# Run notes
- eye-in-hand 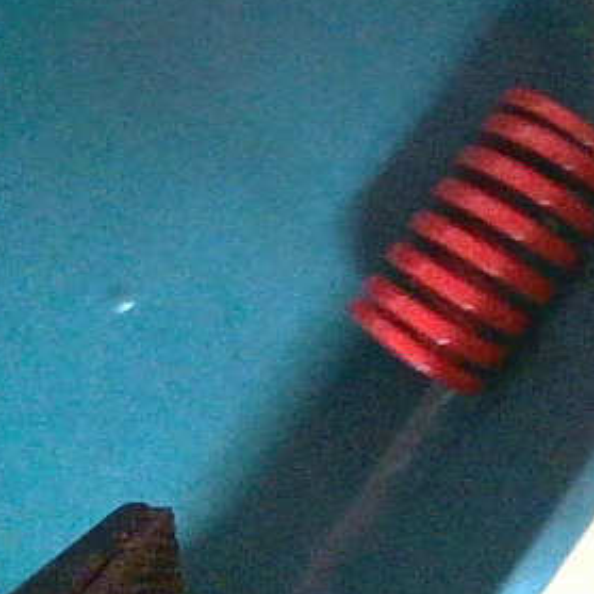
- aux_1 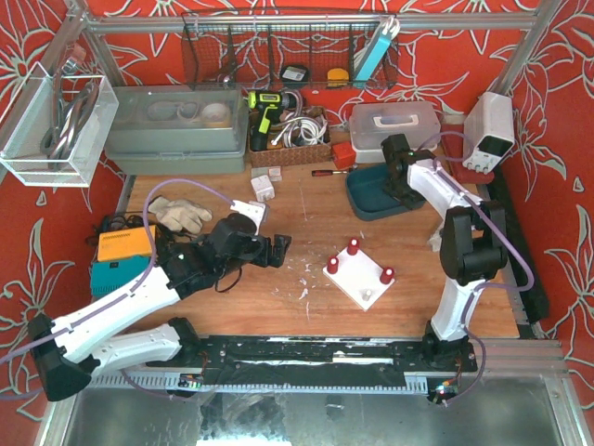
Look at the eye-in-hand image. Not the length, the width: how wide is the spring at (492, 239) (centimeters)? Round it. 3 cm
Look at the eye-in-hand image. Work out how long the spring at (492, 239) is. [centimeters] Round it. 5 cm
